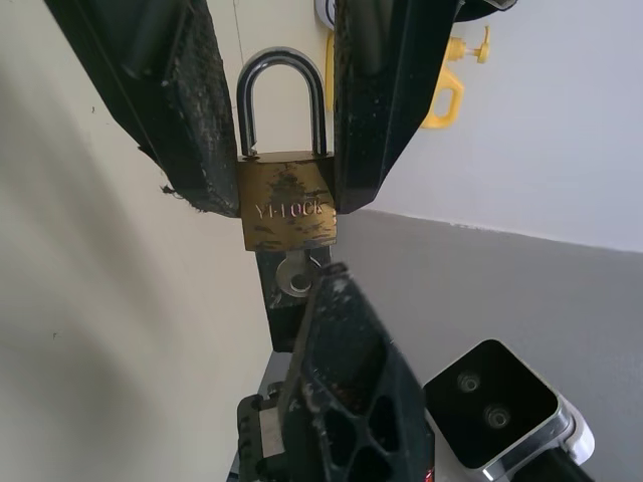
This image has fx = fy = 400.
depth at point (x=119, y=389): 0.253 m.
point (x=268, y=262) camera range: 0.113 m.
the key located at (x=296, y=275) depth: 0.114 m.
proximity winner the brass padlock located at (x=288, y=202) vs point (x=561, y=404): The brass padlock located at (x=288, y=202).
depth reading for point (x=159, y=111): 0.062 m.
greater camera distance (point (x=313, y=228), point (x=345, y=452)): Point (x=313, y=228).
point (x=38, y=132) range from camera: 0.171 m.
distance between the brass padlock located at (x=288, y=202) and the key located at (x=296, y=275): 0.030 m.
